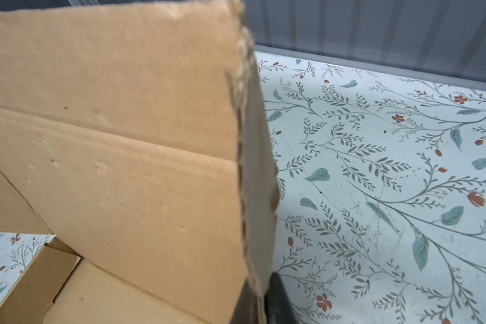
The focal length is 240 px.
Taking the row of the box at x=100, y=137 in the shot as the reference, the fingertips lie below it.
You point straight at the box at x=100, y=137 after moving 6.8 cm left and 4.4 cm up.
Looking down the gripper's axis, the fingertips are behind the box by 3.4 cm.
